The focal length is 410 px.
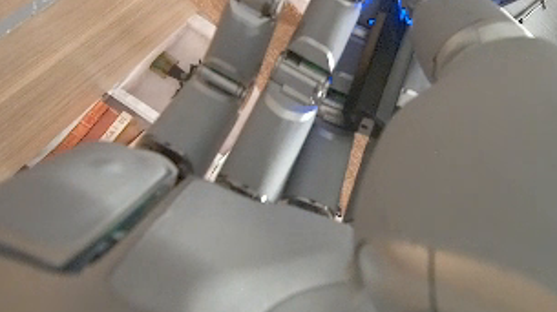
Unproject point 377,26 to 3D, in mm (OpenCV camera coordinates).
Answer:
(33, -40, 127)

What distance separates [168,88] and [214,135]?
0.603m

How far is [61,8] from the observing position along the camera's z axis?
0.408 meters

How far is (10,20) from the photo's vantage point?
0.364 meters

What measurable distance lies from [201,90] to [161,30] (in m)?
0.588

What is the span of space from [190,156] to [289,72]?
32mm

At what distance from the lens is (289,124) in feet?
0.353

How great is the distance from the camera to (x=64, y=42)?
45.4 centimetres

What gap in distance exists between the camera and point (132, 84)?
0.669 m

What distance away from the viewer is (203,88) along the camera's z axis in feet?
0.369

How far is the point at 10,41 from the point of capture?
1.256ft

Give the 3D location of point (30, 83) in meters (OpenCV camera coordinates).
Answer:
(-0.249, -0.073, 0.456)

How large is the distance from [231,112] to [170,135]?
0.018 metres

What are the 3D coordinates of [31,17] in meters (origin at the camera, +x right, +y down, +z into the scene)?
(-0.211, -0.115, 0.383)

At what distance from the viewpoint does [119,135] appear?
0.638 metres

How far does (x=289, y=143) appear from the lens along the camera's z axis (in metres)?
0.108
